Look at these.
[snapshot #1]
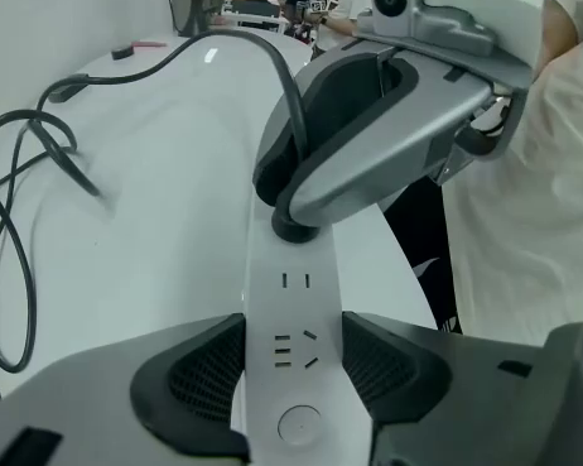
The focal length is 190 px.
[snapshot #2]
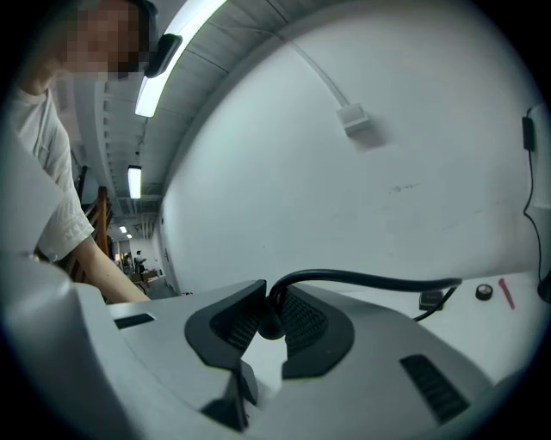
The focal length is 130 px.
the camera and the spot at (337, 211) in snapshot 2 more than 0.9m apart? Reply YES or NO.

NO.

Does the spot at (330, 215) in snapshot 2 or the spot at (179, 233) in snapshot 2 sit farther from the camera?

spot at (179, 233) in snapshot 2

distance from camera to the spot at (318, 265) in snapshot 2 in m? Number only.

0.456

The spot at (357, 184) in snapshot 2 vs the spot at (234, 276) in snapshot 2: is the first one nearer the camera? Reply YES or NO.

YES.

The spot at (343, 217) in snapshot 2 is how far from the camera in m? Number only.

0.399

